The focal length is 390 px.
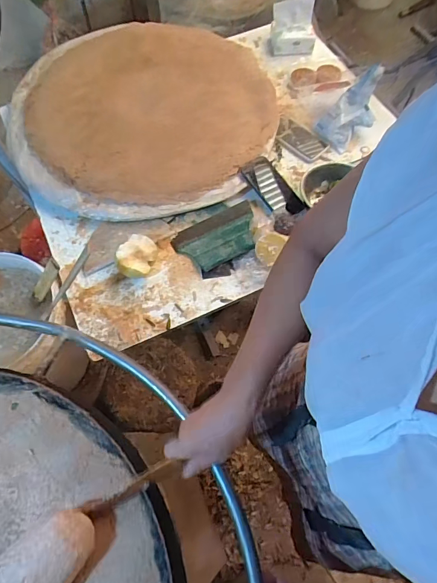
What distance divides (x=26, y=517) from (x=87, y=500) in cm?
7.3

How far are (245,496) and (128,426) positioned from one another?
0.47 meters

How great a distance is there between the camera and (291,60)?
1.13 m

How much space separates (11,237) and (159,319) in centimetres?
119.5

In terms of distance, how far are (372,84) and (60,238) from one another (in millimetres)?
837

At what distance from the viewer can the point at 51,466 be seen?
49.1cm

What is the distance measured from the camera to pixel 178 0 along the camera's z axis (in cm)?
170.7

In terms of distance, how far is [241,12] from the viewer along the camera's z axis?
1.73 m

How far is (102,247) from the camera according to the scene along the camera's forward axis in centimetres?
85.3

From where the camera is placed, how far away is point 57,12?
1.89 m

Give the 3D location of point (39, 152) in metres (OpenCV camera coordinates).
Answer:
(-0.425, -0.329, 0.918)

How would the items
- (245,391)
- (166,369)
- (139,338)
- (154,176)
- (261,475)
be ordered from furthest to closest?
(261,475)
(166,369)
(154,176)
(139,338)
(245,391)

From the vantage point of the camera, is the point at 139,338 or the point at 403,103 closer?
the point at 139,338

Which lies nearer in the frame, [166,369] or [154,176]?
[154,176]

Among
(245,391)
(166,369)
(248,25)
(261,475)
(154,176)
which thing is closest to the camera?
(245,391)

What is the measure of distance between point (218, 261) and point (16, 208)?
4.402ft

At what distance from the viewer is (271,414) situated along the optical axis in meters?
0.66

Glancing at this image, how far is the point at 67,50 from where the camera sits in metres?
1.07

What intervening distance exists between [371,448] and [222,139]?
0.81m

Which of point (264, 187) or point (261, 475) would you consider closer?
point (264, 187)

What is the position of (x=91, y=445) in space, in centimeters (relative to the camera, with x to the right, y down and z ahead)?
(-16.6, 20.0, 50.5)

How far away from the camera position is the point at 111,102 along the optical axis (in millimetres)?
979

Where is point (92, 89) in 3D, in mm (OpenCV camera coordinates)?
(-328, -525, 1008)
